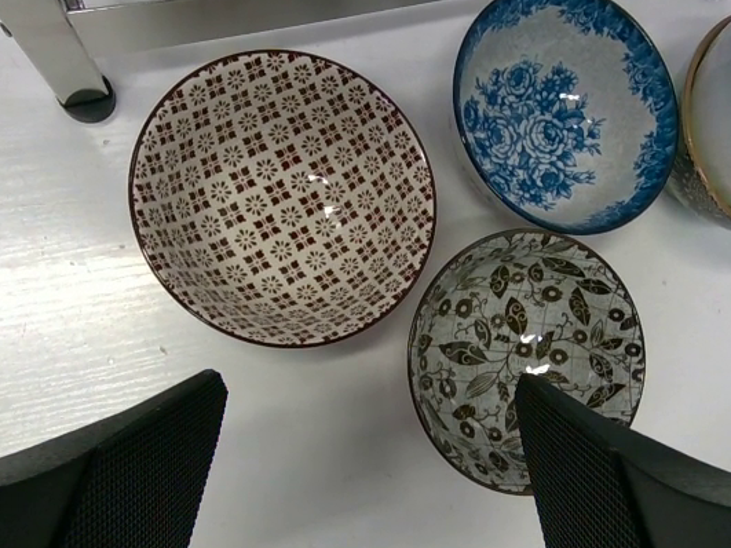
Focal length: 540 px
Query: Which is further off, the blue-white bowl at pixel (566, 114) or the red patterned bowl at pixel (282, 197)?
Result: The blue-white bowl
Query: Estimate how far from the lens the dark leaf-patterned bowl at pixel (526, 300) is.
Result: 27.9 centimeters
Query: Is the red patterned bowl at pixel (282, 197)'s width bigger than 5 centimeters? Yes or no?
Result: Yes
